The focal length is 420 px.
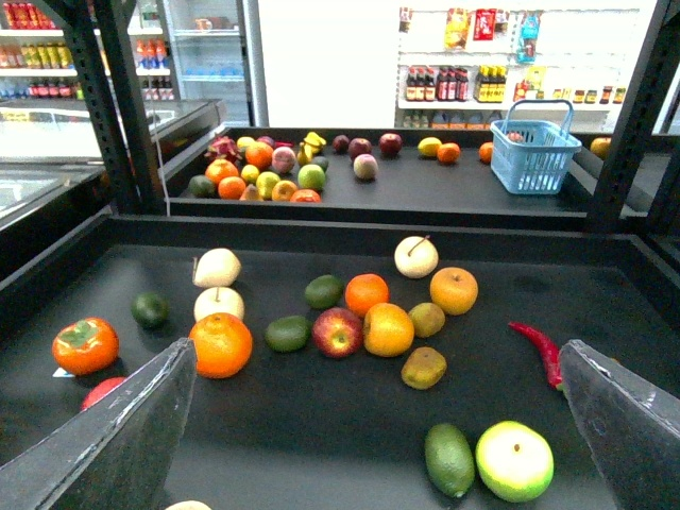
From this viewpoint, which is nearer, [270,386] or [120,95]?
[270,386]

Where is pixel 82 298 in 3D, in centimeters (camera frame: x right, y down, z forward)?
(-53.0, 7.8, 86.3)

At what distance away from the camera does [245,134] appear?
66.27 inches

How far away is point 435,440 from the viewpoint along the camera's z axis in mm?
520

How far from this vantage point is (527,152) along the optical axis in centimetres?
116.4

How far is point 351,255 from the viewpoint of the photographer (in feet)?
3.23

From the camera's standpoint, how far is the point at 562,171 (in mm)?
1203

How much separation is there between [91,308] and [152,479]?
874 millimetres

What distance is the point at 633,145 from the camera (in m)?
0.85

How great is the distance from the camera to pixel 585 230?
974mm

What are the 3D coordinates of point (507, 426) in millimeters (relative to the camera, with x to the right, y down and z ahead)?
(205, 204, 516)

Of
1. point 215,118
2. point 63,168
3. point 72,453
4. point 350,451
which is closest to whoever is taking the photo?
point 72,453

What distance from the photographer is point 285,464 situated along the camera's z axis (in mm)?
538

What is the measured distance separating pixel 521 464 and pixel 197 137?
1.49m

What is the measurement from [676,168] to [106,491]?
1.13m

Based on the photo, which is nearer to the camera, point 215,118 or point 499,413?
point 499,413

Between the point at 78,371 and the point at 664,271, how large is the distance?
1.03 meters
